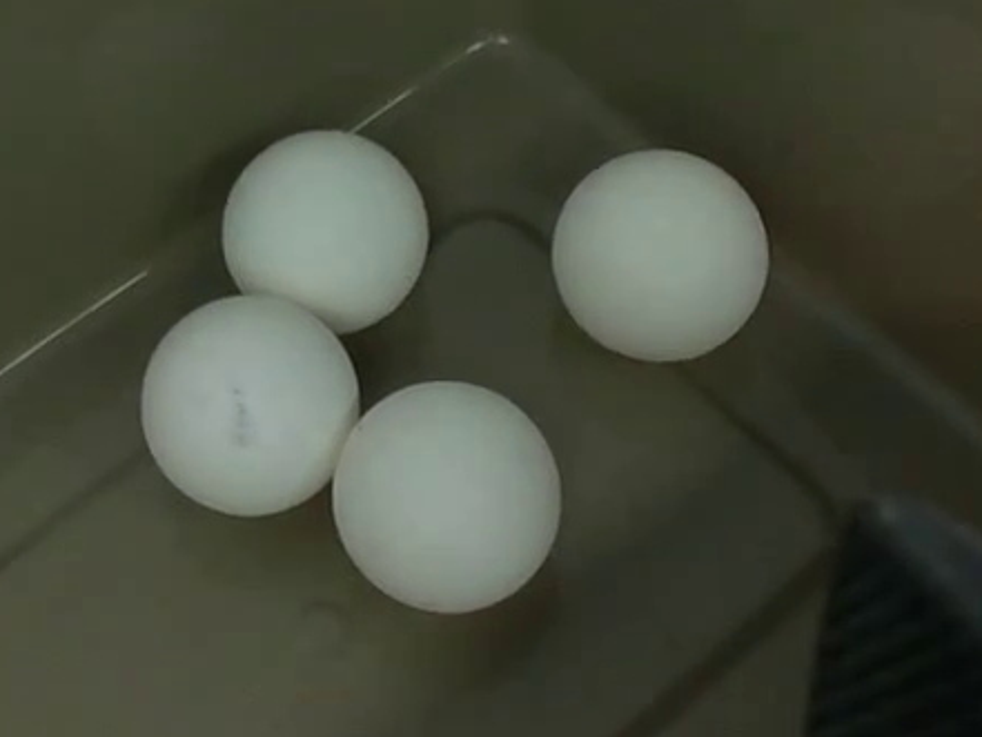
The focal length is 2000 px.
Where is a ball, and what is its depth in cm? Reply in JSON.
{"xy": [662, 230], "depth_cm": 37.0}
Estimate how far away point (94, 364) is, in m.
0.41
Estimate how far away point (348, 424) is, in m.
0.36
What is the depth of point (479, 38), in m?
0.45
